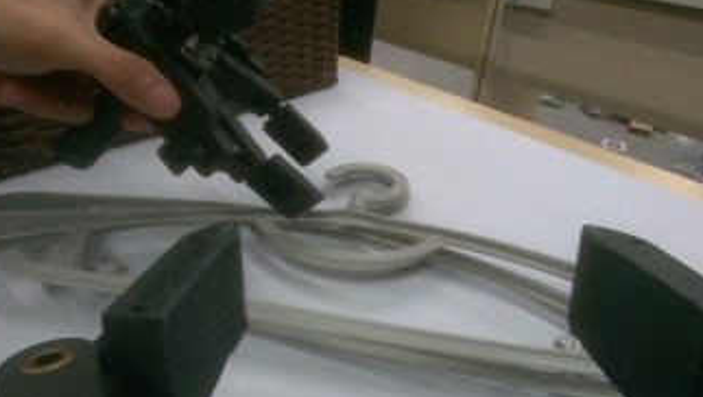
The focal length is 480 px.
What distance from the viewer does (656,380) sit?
0.077 meters

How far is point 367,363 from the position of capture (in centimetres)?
23.3

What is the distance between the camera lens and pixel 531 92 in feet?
5.652

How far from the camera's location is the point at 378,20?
2.081 meters

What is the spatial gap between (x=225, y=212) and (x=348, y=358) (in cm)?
13.9

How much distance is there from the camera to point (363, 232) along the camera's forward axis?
319 mm

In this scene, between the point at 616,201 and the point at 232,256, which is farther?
the point at 616,201

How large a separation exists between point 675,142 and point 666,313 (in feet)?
7.831

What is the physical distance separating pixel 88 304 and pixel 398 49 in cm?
196.9

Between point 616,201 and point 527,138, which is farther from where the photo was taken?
point 527,138

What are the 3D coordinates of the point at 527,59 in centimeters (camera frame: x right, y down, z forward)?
(62.4, -49.0, 168.2)

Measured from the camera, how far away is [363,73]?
0.636 metres

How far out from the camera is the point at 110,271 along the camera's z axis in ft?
0.904

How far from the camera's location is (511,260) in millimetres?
294

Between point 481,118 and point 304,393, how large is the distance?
1.429 ft

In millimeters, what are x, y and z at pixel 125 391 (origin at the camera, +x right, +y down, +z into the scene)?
(-32, 27, 66)

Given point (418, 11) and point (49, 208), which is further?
point (418, 11)
